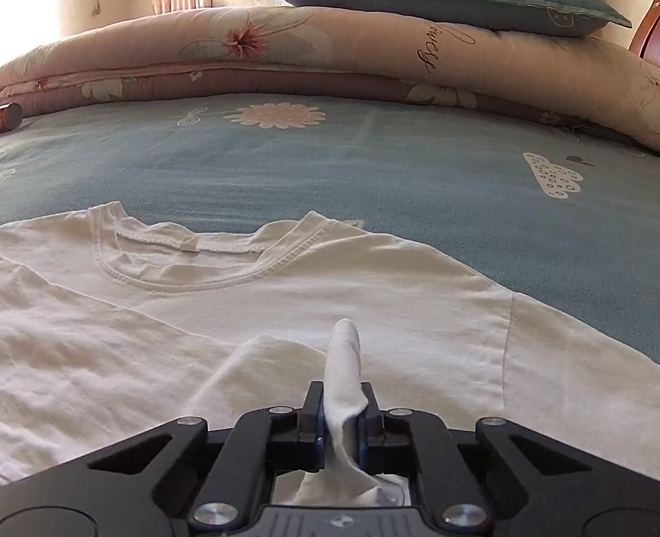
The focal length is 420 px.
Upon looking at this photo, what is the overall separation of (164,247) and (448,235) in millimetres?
203

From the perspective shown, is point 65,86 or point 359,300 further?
point 65,86

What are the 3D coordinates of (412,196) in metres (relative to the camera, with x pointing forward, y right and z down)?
(0.350, 0.070, -0.061)

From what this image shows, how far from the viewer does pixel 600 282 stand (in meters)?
0.252

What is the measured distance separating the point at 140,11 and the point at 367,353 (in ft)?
9.332

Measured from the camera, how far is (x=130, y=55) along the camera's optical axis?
0.753 meters

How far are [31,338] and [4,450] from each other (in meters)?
0.082

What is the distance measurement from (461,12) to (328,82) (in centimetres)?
28.7

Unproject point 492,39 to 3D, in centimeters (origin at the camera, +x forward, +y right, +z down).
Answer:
(60.3, 27.2, -39.4)

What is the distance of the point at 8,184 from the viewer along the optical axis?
42.7cm

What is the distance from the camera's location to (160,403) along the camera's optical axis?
173mm

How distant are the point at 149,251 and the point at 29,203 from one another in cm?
21.7

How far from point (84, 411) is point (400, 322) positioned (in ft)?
0.544

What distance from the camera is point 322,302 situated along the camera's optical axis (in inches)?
9.13

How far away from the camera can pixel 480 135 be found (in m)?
0.534

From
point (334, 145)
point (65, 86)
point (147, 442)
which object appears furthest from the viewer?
point (65, 86)

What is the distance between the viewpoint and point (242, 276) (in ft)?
0.834

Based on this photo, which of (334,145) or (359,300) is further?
(334,145)

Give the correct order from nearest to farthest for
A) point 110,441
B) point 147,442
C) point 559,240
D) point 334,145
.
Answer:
point 147,442 → point 110,441 → point 559,240 → point 334,145

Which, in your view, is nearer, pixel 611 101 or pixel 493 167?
pixel 493 167

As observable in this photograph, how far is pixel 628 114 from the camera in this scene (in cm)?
55.9

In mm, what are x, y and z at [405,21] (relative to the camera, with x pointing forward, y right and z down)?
(631, 127, -428)

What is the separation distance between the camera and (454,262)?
0.821 feet
